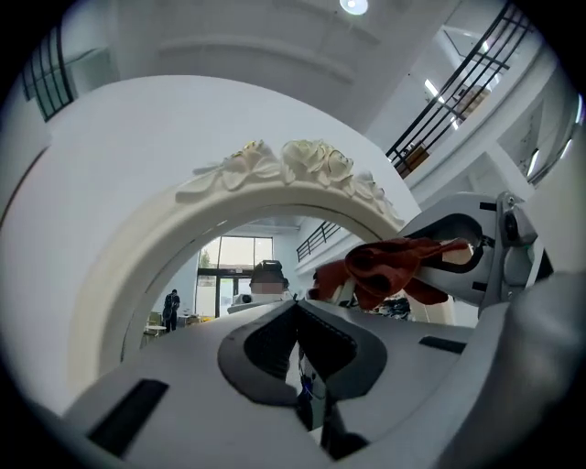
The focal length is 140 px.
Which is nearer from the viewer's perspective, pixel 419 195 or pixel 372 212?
pixel 372 212

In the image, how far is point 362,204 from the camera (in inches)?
7.09

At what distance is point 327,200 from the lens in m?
0.178

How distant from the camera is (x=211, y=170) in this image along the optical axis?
0.115 meters

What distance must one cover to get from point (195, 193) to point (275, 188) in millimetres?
77

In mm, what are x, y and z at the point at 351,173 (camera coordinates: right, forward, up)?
(76, 171, 80)

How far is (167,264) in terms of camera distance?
0.095 m

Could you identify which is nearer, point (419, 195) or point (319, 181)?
point (319, 181)

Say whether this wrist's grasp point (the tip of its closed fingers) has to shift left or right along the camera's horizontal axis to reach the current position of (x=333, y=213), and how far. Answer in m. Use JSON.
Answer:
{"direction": "right", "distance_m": 0.050}

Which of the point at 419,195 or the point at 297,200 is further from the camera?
the point at 419,195

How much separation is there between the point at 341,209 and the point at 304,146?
9.9 cm

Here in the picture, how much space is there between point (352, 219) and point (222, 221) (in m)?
0.176

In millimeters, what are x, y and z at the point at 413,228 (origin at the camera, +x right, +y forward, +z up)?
(122, 116, 4)

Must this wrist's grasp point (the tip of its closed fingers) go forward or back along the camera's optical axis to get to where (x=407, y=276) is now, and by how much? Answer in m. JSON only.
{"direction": "back", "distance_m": 0.025}

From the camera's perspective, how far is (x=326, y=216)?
0.204 meters

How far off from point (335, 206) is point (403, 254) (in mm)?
113

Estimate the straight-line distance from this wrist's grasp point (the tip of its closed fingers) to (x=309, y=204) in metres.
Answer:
0.117

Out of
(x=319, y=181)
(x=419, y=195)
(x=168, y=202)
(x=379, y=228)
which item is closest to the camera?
(x=168, y=202)

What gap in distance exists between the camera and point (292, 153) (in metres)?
0.146

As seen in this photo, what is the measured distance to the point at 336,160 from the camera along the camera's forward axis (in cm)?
16.2

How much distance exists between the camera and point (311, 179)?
0.159 meters

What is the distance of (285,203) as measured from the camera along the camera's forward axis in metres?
0.169

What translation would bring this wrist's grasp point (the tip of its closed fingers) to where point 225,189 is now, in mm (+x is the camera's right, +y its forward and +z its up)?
(-72, 7, 93)

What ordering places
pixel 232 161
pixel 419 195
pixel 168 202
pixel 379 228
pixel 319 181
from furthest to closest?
pixel 419 195 → pixel 379 228 → pixel 319 181 → pixel 232 161 → pixel 168 202

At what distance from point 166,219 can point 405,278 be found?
0.631 ft

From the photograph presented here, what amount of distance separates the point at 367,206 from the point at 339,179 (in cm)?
5.8

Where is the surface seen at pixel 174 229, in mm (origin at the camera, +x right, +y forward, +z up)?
(-97, 91, 2)
